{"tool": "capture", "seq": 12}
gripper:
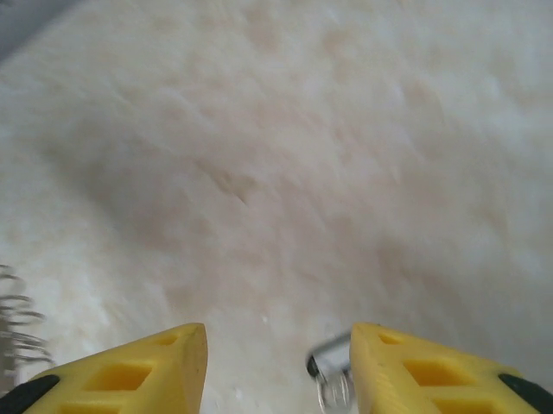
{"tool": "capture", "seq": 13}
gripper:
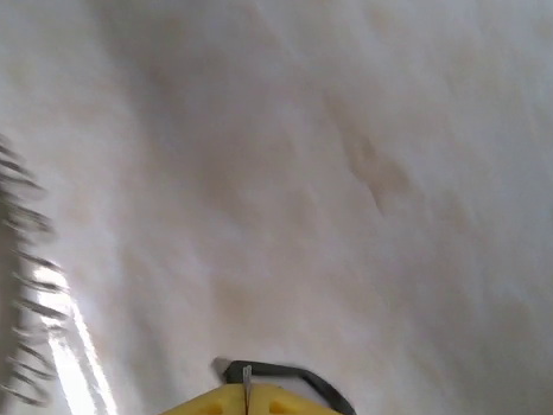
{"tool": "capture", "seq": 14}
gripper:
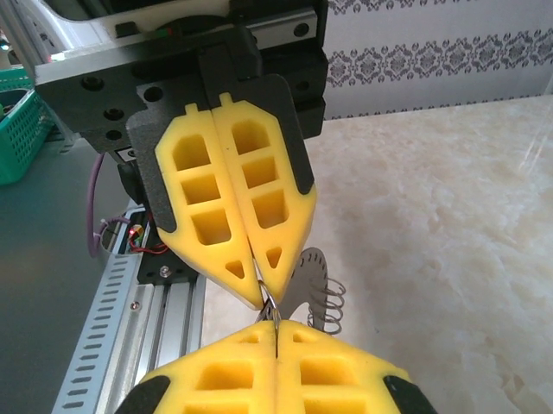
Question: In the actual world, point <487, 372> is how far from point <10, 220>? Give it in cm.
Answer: 63

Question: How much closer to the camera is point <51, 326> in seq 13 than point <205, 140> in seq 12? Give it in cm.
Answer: 11

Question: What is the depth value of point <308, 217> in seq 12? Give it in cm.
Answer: 30

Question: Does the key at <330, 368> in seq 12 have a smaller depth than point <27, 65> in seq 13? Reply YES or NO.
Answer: YES

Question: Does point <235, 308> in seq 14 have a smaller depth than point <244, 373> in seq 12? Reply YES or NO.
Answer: NO

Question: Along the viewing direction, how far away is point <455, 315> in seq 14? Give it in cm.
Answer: 34

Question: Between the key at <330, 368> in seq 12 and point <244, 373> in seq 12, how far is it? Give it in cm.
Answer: 6

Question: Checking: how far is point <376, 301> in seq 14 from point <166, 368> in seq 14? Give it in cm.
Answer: 32

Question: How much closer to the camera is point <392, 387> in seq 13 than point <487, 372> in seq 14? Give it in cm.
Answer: 5

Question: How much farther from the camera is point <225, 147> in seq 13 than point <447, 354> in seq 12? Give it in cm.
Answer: 22

